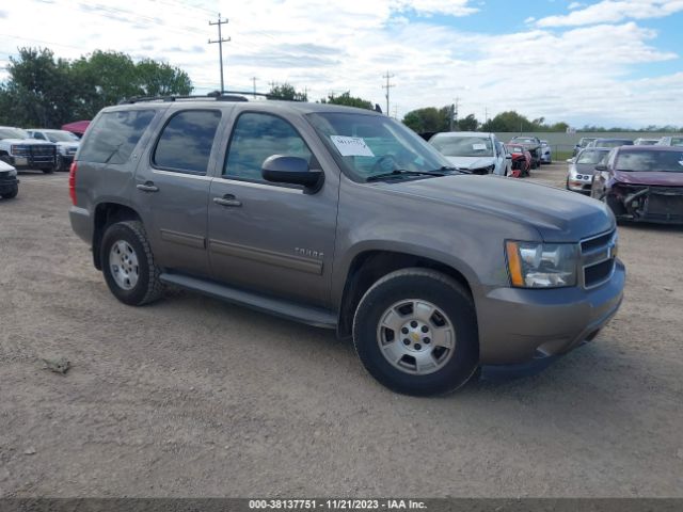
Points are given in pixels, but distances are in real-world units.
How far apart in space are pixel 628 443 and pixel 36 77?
180ft

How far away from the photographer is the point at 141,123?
5.09 metres

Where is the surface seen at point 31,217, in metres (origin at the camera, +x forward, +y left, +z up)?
(10.22, 5.65, 0.71)

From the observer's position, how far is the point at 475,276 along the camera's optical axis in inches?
126

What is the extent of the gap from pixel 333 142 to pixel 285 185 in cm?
45

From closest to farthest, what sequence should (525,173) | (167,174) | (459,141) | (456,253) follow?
(456,253)
(167,174)
(459,141)
(525,173)

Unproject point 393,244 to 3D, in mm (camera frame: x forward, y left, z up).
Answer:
(3457, -319, 69)

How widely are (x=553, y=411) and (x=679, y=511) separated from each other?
943mm

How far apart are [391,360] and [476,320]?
0.62 metres

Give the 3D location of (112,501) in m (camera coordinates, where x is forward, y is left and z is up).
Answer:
(2.54, 1.04, -1.12)

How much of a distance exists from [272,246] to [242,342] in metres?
0.88

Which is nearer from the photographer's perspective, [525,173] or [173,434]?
[173,434]

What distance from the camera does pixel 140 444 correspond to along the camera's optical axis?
2986 mm

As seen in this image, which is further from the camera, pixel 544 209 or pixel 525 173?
pixel 525 173

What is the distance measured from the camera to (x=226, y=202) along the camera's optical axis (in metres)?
4.22

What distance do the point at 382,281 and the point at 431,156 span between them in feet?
5.41

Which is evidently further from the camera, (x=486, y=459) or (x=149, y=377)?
(x=149, y=377)

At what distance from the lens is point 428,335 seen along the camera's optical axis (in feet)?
11.3

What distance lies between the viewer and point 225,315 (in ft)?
16.5

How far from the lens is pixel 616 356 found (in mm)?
4238

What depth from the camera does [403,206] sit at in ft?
11.4

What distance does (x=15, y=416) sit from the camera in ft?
10.6

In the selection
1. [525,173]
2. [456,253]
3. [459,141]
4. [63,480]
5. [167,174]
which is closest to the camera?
[63,480]
